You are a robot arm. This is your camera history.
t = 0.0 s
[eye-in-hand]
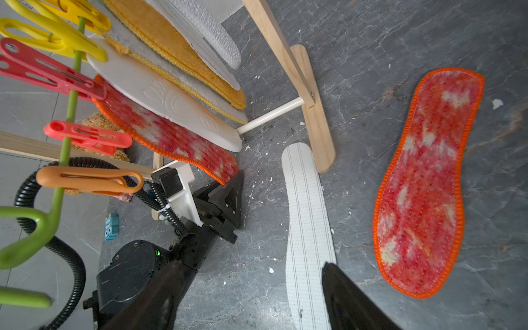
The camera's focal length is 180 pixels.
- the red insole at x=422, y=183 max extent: 0.248 m.
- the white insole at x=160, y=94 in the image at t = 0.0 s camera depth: 0.191 m.
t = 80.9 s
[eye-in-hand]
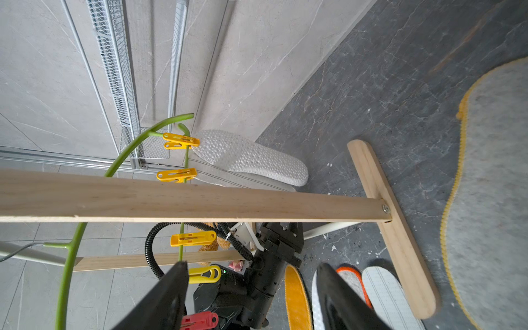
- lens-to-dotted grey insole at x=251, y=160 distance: 0.307 m.
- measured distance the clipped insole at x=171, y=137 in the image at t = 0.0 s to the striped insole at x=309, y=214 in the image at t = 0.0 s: 0.212 m.
